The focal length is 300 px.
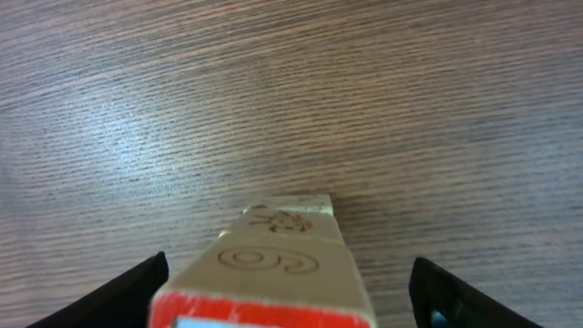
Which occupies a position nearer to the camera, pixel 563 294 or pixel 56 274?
pixel 563 294

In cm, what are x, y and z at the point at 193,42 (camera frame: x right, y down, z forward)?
(-4.3, -5.4, 13.3)

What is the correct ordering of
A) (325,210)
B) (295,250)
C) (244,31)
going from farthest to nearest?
(244,31) → (325,210) → (295,250)

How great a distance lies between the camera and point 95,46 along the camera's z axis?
0.137 meters

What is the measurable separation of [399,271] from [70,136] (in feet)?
0.533

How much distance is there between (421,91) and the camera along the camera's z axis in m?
0.123

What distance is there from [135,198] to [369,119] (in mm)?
111

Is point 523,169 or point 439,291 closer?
point 439,291

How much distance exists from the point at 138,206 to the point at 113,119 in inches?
1.65

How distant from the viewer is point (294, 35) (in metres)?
0.127

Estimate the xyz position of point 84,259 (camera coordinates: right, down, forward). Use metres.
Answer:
(-0.098, 0.046, 0.140)

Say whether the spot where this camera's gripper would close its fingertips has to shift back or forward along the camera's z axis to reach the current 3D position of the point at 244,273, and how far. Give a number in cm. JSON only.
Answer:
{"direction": "back", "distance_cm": 4.6}

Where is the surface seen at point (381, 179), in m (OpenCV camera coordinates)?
(0.039, 0.007, 0.126)

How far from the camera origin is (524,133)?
12.1 centimetres

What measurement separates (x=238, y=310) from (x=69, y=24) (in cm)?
16.3

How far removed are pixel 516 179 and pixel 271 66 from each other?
0.114 meters

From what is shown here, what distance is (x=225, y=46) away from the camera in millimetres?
131

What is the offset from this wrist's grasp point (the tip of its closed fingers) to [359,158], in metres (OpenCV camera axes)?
(0.030, -0.037, 0.031)

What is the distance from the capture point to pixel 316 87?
5.00 inches

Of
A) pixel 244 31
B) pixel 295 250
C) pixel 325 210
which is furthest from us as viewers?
pixel 244 31

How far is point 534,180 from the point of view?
4.75 inches

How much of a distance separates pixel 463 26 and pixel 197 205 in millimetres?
137

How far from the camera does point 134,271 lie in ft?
0.259

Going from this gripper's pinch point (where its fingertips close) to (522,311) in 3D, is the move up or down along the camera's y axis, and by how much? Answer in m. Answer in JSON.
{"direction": "down", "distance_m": 0.027}

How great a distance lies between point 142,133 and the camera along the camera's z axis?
0.444 ft

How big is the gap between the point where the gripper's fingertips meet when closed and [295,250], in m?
0.037
